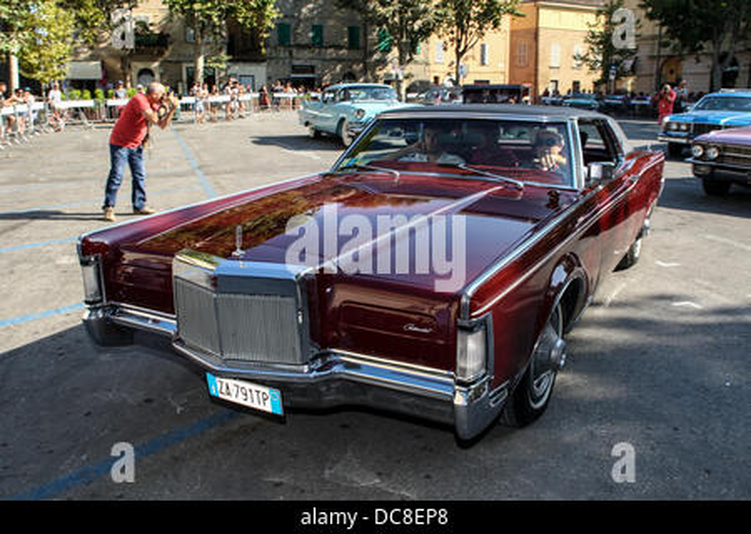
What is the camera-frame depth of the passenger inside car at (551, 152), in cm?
423.8
